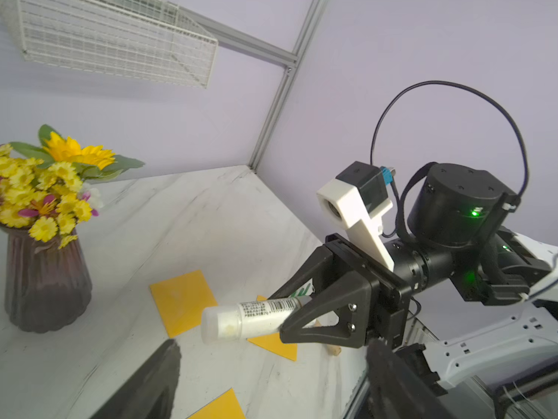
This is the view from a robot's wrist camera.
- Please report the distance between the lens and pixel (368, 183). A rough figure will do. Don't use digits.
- Nineteen centimetres
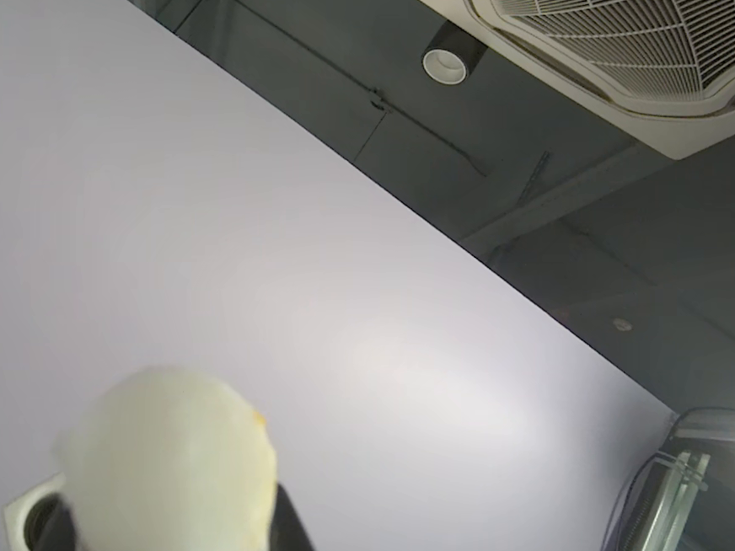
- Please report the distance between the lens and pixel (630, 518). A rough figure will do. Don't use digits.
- Seventy-eight centimetres
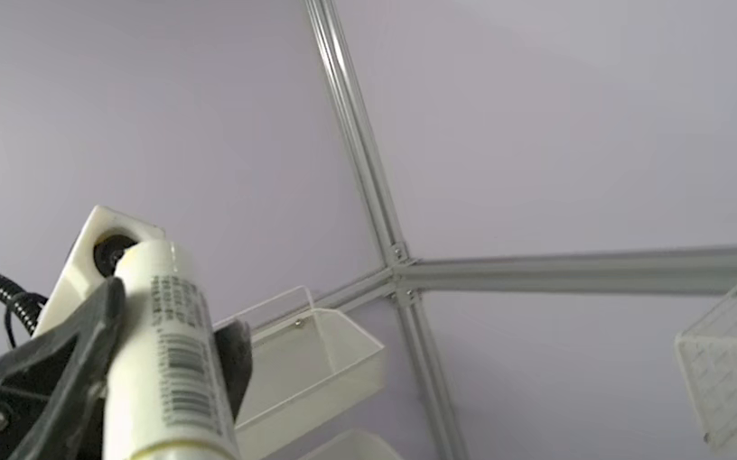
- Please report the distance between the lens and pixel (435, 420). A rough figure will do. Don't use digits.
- One hundred centimetres
